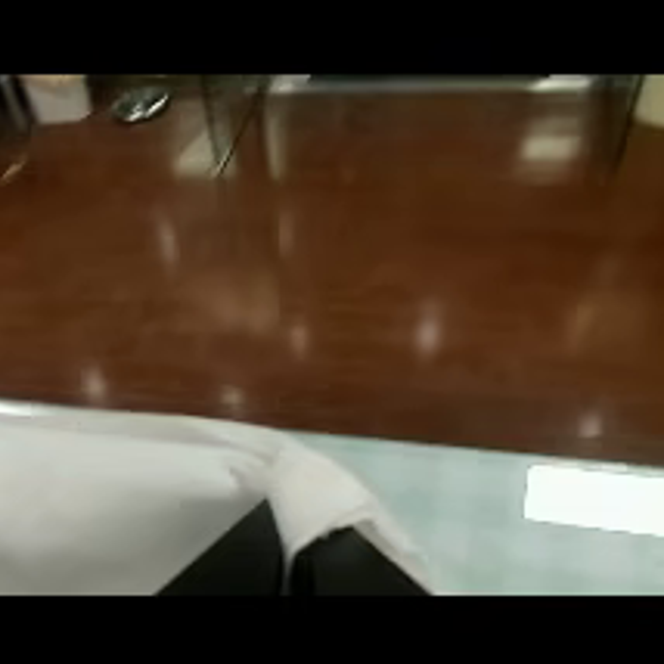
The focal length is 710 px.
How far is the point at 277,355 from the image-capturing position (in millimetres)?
1509

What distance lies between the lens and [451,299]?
1610 millimetres

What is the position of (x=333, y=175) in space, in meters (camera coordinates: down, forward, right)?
(-0.426, 1.969, 0.003)

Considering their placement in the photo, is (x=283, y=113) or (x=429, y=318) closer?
(x=429, y=318)

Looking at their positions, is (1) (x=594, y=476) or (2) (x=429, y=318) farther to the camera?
(2) (x=429, y=318)

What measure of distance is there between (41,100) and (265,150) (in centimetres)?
82.2

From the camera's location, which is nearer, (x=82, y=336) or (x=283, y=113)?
(x=82, y=336)

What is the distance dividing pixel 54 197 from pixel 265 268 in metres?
0.720

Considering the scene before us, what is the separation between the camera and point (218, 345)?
1540mm

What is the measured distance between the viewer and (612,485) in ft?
2.507

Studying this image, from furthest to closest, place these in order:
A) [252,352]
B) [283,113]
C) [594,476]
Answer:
[283,113]
[252,352]
[594,476]

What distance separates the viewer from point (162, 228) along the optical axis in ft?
6.094

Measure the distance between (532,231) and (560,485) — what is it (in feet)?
3.601

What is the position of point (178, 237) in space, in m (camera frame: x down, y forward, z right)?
(-0.244, 1.828, -0.396)

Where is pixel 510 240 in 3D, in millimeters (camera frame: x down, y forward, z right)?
(-216, 1741, 422)

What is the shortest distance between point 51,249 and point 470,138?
117.9cm

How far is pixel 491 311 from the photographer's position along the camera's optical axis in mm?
1575

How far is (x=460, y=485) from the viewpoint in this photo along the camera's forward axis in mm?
771

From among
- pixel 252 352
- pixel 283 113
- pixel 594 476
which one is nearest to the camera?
pixel 594 476

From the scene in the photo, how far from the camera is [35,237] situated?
1.866 m

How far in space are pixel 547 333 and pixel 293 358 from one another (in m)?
0.532

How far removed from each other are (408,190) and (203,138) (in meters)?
0.668

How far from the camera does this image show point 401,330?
154.8 centimetres
